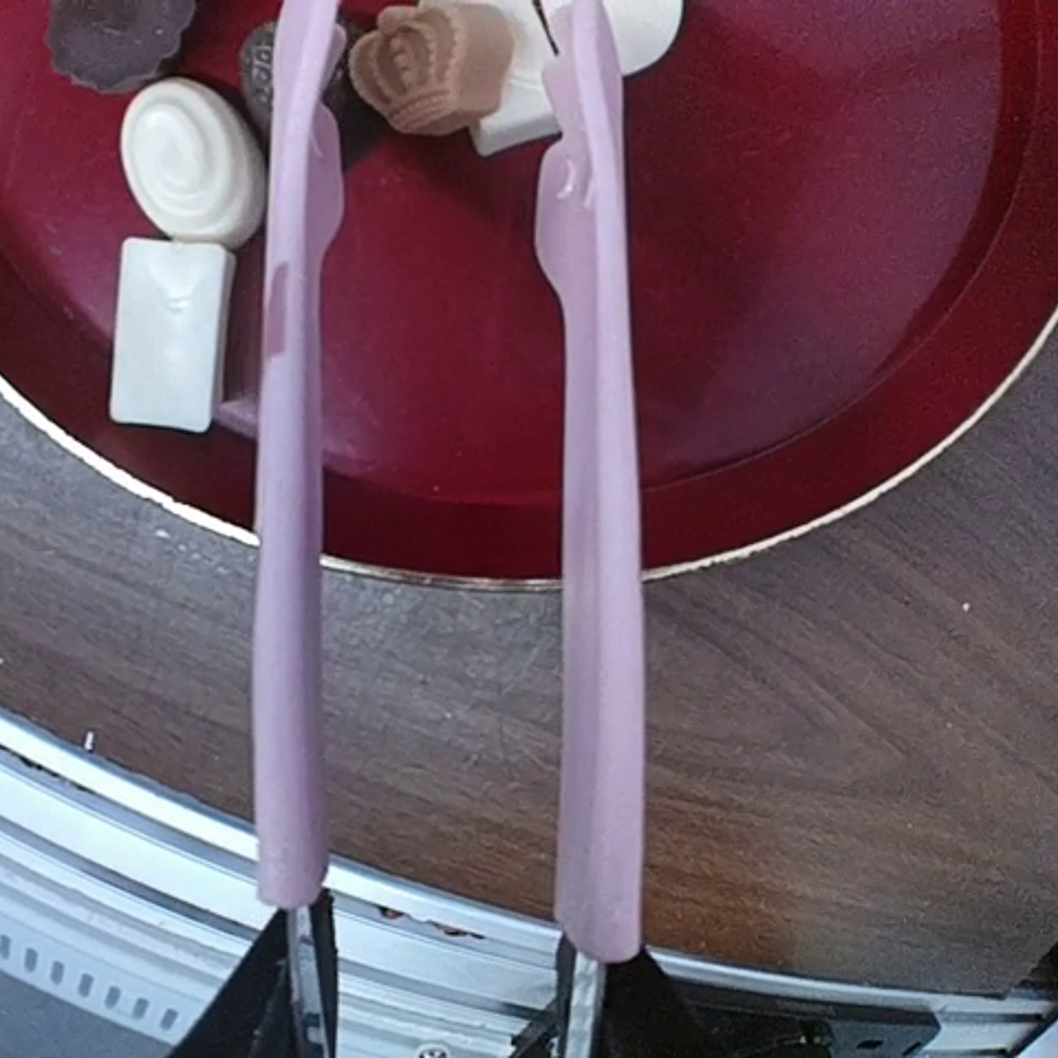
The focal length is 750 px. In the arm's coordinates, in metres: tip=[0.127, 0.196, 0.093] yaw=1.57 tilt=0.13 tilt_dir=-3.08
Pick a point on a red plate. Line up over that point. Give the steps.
Red plate: pixel (871, 181)
Spot straight below the gripper: (446, 649)
Offset right in the image ≈ 0.100 m
Offset up in the image ≈ 0.112 m
Image right, in the arm's axes = (cos(yaw), sin(yaw)) = (cos(1.57), sin(1.57)) = (0.001, 1.000)
Image up, in the arm's axes = (-sin(yaw), cos(yaw)) = (-1.000, 0.001)
Move = offset right × image right + offset up × image up = 0.100 × (0.001, 1.000) + 0.112 × (-1.000, 0.001) = (-0.112, 0.100) m
New position = tip + move = (0.127, 0.196) + (-0.112, 0.100) = (0.015, 0.296) m
Length of the move = √((-0.112)² + 0.100²) = 0.150 m
Already lined up (within 0.02 m)? 0.150 ≥ 0.02, so no
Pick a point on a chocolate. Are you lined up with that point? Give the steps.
Chocolate: pixel (111, 45)
Spot straight below the gripper: (446, 649)
Offset right in the image ≈ -0.060 m
Offset up in the image ≈ 0.135 m
Image right, in the arm's axes = (cos(yaw), sin(yaw)) = (cos(1.57), sin(1.57)) = (0.001, 1.000)
Image up, in the arm's axes = (-sin(yaw), cos(yaw)) = (-1.000, 0.001)
Move = offset right × image right + offset up × image up = -0.060 × (0.001, 1.000) + 0.135 × (-1.000, 0.001) = (-0.135, -0.060) m
New position = tip + move = (0.127, 0.196) + (-0.135, -0.060) = (-0.008, 0.136) m
Length of the move = √((-0.135)² + (-0.060)²) = 0.148 m
Lined up (within 0.02 m)? 0.148 ≥ 0.02, so no
